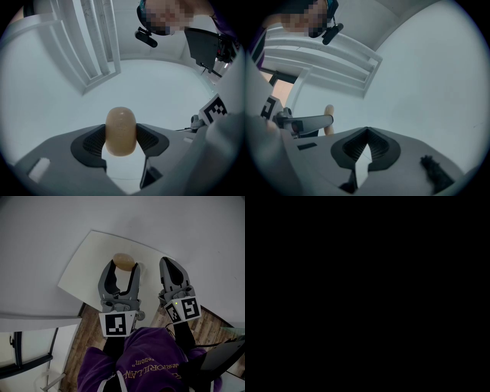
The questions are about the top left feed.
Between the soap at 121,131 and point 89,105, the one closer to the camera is the soap at 121,131.
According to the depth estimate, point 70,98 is 513 mm from the camera.
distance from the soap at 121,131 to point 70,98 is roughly 713 mm
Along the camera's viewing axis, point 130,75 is 839 mm out.
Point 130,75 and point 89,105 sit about 694 mm from each other.
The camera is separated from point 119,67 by 802 mm.
